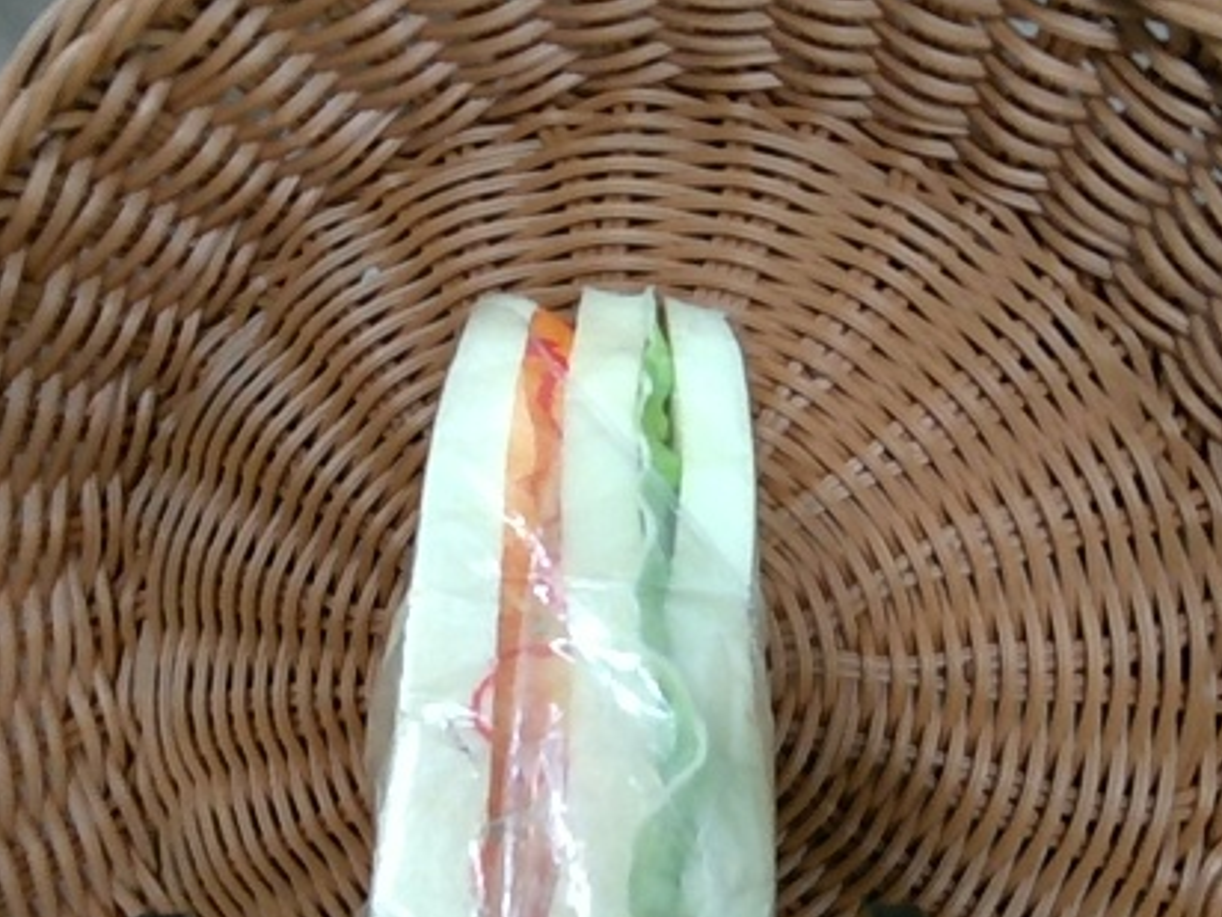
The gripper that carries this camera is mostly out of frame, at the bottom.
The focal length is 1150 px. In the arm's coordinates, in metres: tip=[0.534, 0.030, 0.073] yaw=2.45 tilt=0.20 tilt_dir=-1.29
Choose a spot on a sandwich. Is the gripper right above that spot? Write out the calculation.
Sandwich: at (585, 728)
Where the gripper would land: (522, 874)
Error right in the picture ≈ 0.012 m
Error up in the picture ≈ 0.026 m
Picture right, in the arm's axes = (cos(yaw), sin(yaw)) = (cos(2.45), sin(2.45)) = (-0.770, 0.638)
Picture up, in the arm's axes = (-sin(yaw), cos(yaw)) = (-0.638, -0.770)
Move = error right × picture right + error up × picture up = 0.012 × (-0.770, 0.638) + 0.026 × (-0.638, -0.770) = (-0.026, -0.012) m
Goal = tip + move = (0.534, 0.030) + (-0.026, -0.012) = (0.508, 0.018) m
Length of the move = √((-0.026)² + (-0.012)²) = 0.029 m
Lined up (within 0.02 m)? 0.029 ≥ 0.02, so no
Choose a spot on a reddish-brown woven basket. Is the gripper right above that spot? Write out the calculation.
Reddish-brown woven basket: at (1075, 523)
Where the gripper would land: (522, 874)
Error right in the picture ≈ 0.088 m
Error up in the picture ≈ 0.046 m
Picture right, in the arm's axes = (cos(yaw), sin(yaw)) = (cos(2.45), sin(2.45)) = (-0.770, 0.638)
Picture up, in the arm's axes = (-sin(yaw), cos(yaw)) = (-0.638, -0.770)
Move = error right × picture right + error up × picture up = 0.088 × (-0.770, 0.638) + 0.046 × (-0.638, -0.770) = (-0.097, 0.021) m
Goal = tip + move = (0.534, 0.030) + (-0.097, 0.021) = (0.437, 0.051) m
Length of the move = √((-0.097)² + 0.021²) = 0.099 m
Lined up (within 0.02 m)? 0.099 ≥ 0.02, so no
